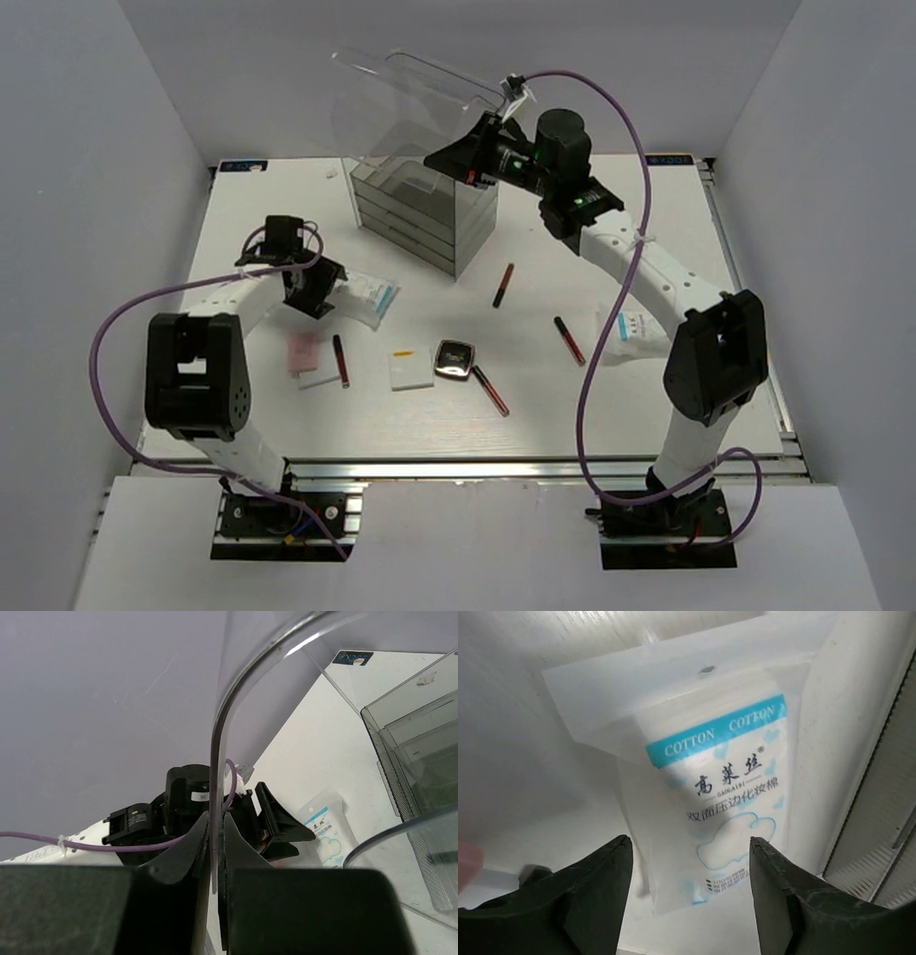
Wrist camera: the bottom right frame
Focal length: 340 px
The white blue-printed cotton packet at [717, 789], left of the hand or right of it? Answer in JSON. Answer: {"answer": "right"}
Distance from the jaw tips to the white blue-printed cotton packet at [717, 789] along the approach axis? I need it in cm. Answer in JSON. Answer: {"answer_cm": 1.7}
